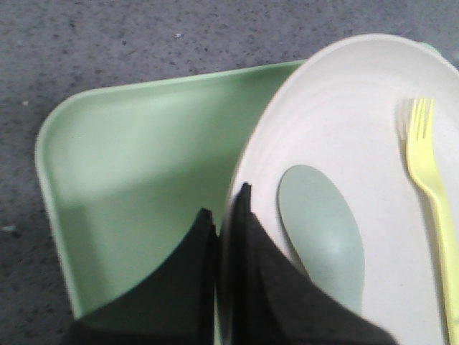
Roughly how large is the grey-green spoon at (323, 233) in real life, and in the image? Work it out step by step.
Actual size ≈ 8.8 cm
Edges: (292, 167), (361, 310)
Size in the image = √((361 - 292)² + (310 - 167)²) = 159 px
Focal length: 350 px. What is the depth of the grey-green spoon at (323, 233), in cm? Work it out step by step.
Depth = focal length · actual size / size in the image = 350 · 8.8 / 159 = 19.4 cm
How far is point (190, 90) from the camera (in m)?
0.22
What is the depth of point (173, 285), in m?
0.07
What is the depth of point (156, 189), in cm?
20.0
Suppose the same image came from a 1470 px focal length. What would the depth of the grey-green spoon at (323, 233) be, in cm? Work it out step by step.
Depth = focal length · actual size / size in the image = 1470 · 8.8 / 159 = 81.4 cm
